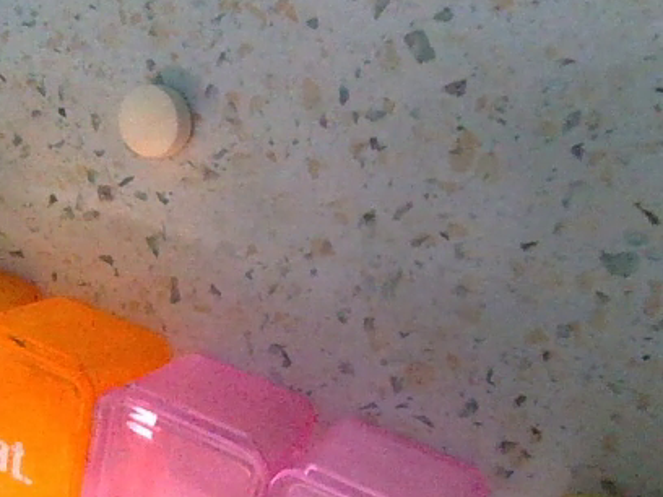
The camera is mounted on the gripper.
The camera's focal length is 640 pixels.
Identify the direction, left or right, in which the pill at pixel (155, 121) must move to be horizontally centred in the picture.
=> Right
With the gripper camera view in mind, would the pill at pixel (155, 121) be narrower than 0.03 meters? Reply YES or NO.
=> YES
